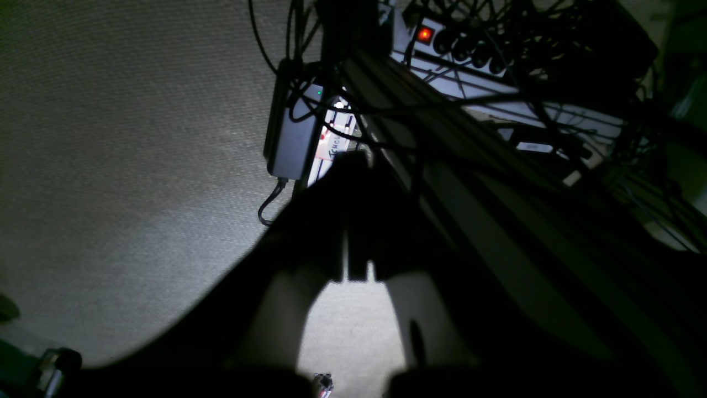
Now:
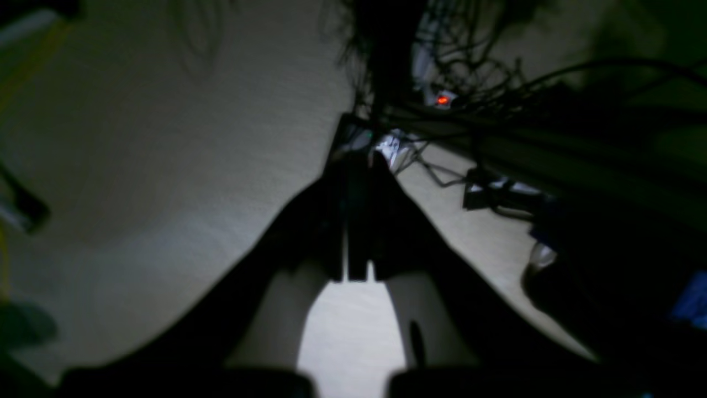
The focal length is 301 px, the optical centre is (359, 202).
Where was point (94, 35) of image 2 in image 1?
out of view
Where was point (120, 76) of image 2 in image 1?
out of view
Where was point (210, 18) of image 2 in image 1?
out of view
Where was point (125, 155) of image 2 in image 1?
out of view
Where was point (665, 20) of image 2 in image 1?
out of view
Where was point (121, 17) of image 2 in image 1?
out of view
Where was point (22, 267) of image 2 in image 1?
out of view
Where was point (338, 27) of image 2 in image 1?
out of view
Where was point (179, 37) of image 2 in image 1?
out of view
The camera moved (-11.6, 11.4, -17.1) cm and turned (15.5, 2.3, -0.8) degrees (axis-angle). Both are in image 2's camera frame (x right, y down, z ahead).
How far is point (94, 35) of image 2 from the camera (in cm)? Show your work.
Match in image 1: out of view, so can't triangulate
Estimated depth ≈ 57.5 cm
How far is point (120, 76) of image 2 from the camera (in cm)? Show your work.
Match in image 1: out of view, so can't triangulate
Estimated depth ≈ 60.6 cm
